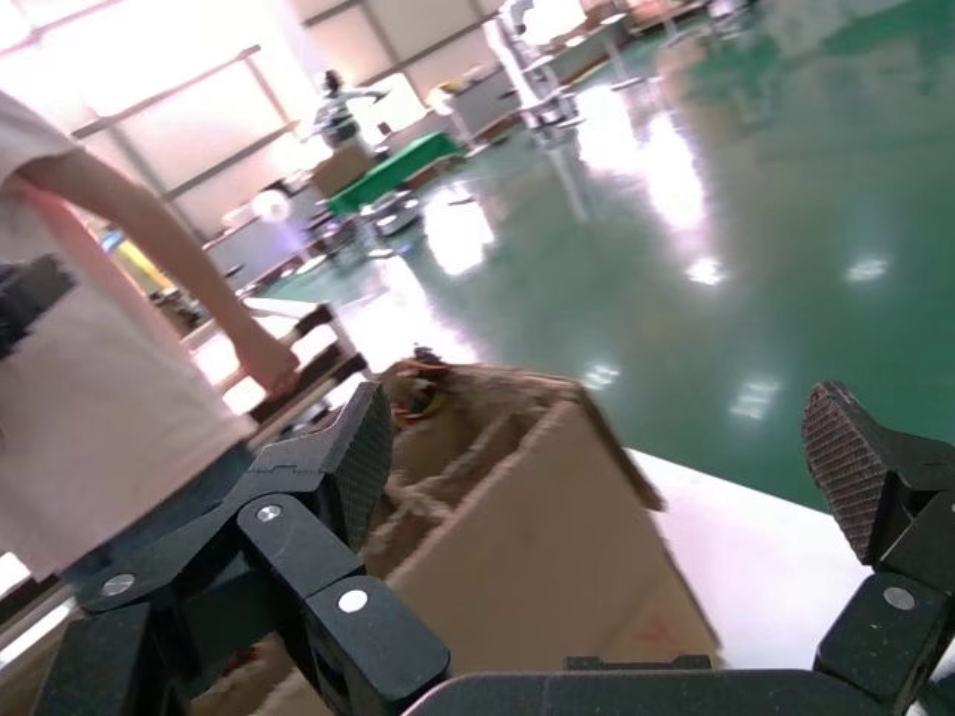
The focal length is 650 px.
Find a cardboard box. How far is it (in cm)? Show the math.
Position in the image: (348, 164)
Endpoints: (317, 187), (366, 151)
Apparent size = √((366 − 317)² + (187 − 151)²) = 61 px
Physical size ≈ 54.5 cm
Distance = focal length × physical size / apparent size = 650 × 54.5 / 61 = 580.7 cm
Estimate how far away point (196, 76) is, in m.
6.152
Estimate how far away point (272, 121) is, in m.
6.565
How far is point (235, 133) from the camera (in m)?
6.421
